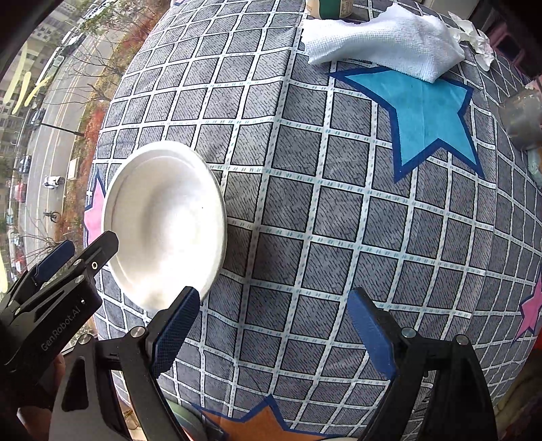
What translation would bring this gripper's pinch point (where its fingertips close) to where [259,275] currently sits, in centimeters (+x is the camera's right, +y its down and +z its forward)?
(-1.3, 0.8, 7.1)

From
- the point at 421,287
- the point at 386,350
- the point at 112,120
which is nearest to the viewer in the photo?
the point at 386,350

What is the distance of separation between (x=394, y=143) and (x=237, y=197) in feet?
0.545

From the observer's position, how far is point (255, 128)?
0.193m

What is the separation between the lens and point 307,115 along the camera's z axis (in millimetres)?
182

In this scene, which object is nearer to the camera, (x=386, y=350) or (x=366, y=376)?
(x=386, y=350)

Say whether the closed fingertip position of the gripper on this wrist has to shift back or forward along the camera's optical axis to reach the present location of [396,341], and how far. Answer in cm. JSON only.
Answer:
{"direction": "back", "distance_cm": 6.6}

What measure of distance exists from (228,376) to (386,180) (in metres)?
0.290

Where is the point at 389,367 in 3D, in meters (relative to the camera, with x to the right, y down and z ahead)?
(0.044, 0.051, 0.057)

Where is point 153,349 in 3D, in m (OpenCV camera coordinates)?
(-0.046, 0.046, 0.062)

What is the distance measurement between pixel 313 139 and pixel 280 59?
0.113 metres

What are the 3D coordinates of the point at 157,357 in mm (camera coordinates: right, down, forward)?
(-44, 49, 61)

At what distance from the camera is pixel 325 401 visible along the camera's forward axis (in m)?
0.197

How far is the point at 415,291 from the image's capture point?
17.1 centimetres

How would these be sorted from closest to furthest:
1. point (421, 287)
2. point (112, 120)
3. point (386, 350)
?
point (386, 350) < point (421, 287) < point (112, 120)

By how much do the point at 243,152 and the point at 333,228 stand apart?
11.4 centimetres

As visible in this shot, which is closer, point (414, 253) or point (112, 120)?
point (414, 253)

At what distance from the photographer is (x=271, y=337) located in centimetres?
20.3

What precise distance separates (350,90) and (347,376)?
31.6 cm

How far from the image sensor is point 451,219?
15.7 centimetres

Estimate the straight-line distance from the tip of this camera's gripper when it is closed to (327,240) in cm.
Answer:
8.1

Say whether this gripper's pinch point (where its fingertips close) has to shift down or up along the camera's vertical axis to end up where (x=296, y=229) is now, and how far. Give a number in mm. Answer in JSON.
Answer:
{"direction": "up", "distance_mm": 37}

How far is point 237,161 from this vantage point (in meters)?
0.199

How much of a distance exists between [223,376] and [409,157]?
333 millimetres

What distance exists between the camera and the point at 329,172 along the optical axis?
7.21 inches

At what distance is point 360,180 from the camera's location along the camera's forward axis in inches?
6.98

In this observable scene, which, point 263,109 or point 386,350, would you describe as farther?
point 263,109
